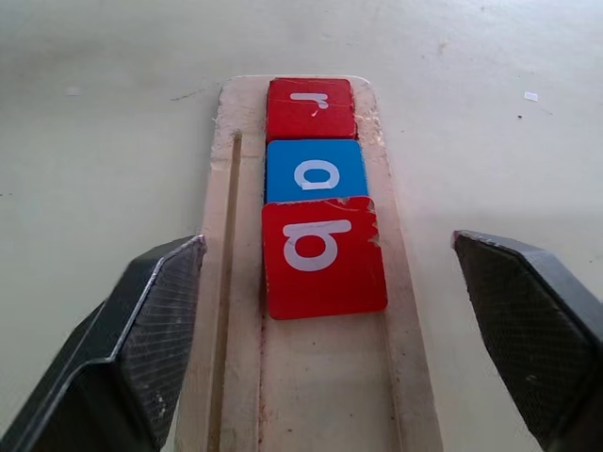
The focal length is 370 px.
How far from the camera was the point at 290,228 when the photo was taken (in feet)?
0.34

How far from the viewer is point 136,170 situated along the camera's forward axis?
129 millimetres

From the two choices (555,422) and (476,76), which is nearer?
(555,422)

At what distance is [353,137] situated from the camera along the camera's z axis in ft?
0.43

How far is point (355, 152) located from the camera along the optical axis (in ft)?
0.41

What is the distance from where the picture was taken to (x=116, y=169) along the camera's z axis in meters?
0.13

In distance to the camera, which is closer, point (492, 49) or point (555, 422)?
point (555, 422)

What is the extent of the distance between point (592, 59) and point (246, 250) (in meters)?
0.18

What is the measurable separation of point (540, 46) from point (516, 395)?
0.17 meters

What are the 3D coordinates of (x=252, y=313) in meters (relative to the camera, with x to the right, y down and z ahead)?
(-0.012, 0.023, 0.099)

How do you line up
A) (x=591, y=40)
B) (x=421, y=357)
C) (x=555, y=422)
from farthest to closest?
(x=591, y=40) > (x=421, y=357) > (x=555, y=422)

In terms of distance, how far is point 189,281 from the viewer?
8.9 cm

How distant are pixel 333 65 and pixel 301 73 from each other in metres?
0.01

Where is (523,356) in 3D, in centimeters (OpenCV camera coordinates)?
(4.4, 2.6, 7.2)

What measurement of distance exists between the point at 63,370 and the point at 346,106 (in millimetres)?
117

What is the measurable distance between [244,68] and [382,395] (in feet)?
0.45

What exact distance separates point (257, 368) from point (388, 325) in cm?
3.5

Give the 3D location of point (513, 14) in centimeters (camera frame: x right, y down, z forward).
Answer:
(11.1, -10.8, 18.7)

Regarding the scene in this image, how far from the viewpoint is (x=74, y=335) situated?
6.0 centimetres

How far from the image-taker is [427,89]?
15.3 cm

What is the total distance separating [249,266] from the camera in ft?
0.35

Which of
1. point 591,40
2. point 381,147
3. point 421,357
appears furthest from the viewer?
point 591,40

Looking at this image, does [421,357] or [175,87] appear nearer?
[421,357]
